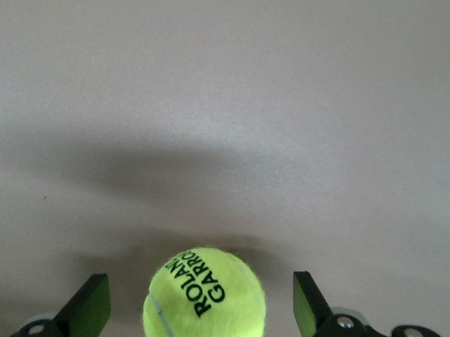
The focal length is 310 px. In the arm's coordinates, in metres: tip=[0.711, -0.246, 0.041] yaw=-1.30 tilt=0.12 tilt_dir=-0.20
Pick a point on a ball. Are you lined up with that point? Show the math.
Ball: at (205, 301)
Where the gripper would land: (201, 281)
Gap right in the picture ~ 0.002 m
Gap up in the picture ~ -0.004 m
Picture right, in the arm's axes = (cos(yaw), sin(yaw)) = (cos(-1.30), sin(-1.30)) = (0.267, -0.964)
Picture up, in the arm's axes = (-sin(yaw), cos(yaw)) = (0.964, 0.267)
Move = gap right * picture right + gap up * picture up = 0.002 * (0.267, -0.964) + (-0.004) * (0.964, 0.267) = (-0.003, -0.003) m
Target = tip + move = (0.711, -0.246) + (-0.003, -0.003) = (0.708, -0.249) m
Length of the move = sqrt((-0.003)**2 + (-0.003)**2) = 0.004 m
Lined up (within 0.02 m)? 0.004 < 0.02, so yes
